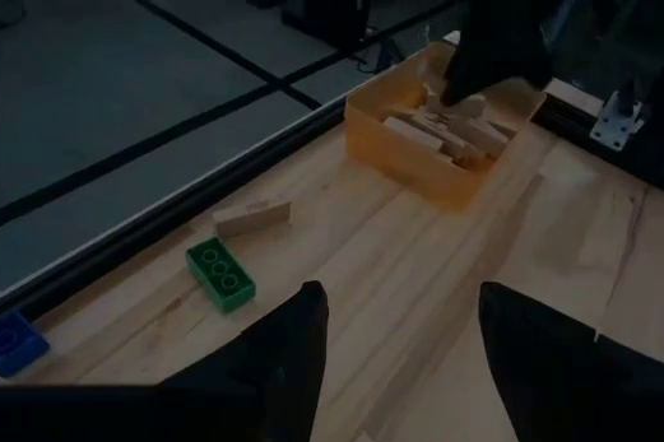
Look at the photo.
- If a text caption were centered exactly between the blue block at column 7, row 343 and the green block at column 217, row 269, on which side of the caption would the blue block at column 7, row 343 be: right or left?
- left
- Which side of the green block at column 217, row 269, left or right, should a spoon go if it must sit between the green block at column 217, row 269 and the blue block at column 7, row 343 in the picture?
- left
